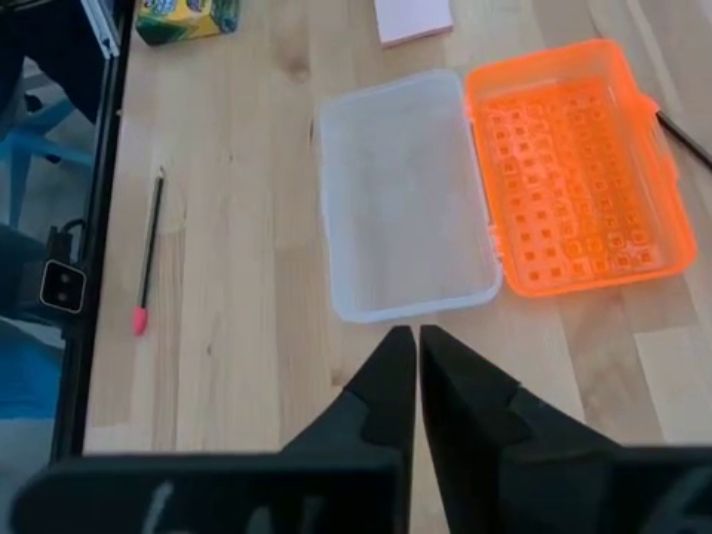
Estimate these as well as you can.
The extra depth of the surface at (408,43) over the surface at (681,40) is 0.080 m.
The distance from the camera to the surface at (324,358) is 0.406 m.
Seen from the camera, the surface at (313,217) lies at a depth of 0.457 m.
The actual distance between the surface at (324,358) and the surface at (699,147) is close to 0.355 m.
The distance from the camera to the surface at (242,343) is 0.431 m.
